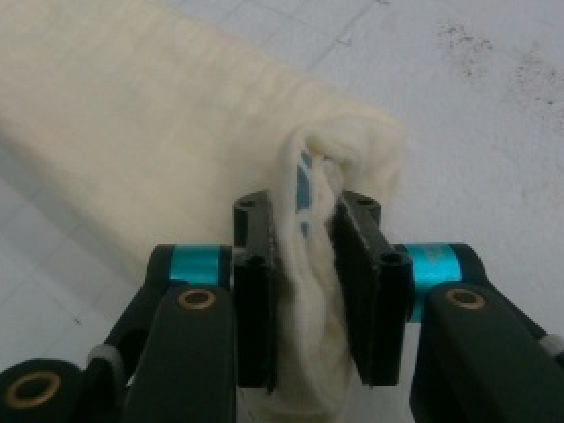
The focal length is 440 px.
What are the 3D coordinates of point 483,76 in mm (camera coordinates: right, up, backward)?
(62, 42, -139)

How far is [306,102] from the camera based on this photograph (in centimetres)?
10.6

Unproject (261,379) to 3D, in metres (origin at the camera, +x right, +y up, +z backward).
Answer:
(-0.003, -0.028, -0.074)

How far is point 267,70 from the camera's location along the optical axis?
11.3cm

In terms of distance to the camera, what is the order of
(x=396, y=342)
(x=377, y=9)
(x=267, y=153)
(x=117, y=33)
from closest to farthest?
(x=396, y=342)
(x=267, y=153)
(x=117, y=33)
(x=377, y=9)

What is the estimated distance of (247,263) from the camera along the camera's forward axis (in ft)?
0.234

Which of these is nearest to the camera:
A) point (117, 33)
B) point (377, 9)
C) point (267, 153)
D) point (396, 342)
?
point (396, 342)

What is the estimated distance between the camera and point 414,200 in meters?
0.120

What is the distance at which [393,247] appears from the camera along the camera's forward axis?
8.0 cm

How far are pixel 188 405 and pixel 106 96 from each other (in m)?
0.092

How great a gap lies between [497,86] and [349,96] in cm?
4.6

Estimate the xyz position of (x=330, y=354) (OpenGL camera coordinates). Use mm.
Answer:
(9, -26, -79)

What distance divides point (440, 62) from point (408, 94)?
1.7cm

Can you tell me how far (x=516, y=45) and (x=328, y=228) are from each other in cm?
10.3

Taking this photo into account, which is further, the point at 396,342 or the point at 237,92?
the point at 237,92

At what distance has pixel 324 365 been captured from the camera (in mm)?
78

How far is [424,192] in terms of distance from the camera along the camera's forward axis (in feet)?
0.399

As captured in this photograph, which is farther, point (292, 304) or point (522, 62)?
point (522, 62)

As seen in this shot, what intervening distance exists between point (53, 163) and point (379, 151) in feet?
0.256

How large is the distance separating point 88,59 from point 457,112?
0.108m

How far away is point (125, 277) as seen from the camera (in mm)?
109

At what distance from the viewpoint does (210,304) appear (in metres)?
0.063

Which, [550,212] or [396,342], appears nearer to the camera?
[396,342]
